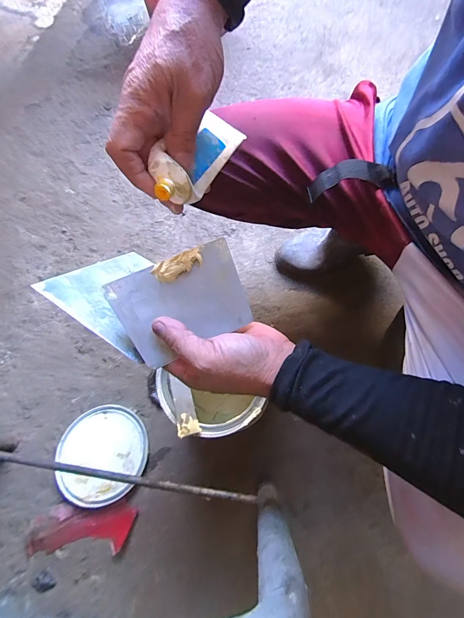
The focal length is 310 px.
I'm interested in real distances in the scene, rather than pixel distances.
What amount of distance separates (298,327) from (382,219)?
31.8 centimetres

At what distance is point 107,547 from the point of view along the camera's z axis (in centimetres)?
54.3

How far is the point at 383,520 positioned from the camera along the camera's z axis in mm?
504

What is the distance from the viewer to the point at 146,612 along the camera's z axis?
19.88 inches

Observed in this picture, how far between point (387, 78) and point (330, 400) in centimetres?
104.8

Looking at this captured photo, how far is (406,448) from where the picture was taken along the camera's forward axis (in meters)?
0.220

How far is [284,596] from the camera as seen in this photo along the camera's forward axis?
0.146m

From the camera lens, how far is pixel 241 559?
514mm

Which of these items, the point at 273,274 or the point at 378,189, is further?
the point at 273,274

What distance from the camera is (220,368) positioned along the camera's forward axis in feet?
0.822

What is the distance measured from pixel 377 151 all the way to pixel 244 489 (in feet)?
1.761

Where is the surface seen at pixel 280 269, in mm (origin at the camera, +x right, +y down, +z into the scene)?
(109, -90, 675)

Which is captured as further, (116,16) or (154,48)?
(116,16)

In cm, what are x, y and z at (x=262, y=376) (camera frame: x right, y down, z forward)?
(2.5, 5.3, 25.2)

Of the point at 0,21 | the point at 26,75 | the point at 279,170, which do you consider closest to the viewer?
the point at 279,170

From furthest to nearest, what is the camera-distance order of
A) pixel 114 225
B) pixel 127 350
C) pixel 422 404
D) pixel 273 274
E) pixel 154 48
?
1. pixel 114 225
2. pixel 273 274
3. pixel 127 350
4. pixel 422 404
5. pixel 154 48

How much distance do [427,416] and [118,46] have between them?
1.371 metres

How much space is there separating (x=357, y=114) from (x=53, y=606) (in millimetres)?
837

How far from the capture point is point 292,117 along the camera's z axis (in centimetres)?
37.6

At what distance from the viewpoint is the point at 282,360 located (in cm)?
26.0

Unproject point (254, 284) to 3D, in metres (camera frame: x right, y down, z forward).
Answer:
(0.051, -0.054, 0.669)

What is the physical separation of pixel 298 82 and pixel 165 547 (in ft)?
3.790

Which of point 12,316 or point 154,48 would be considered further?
point 12,316
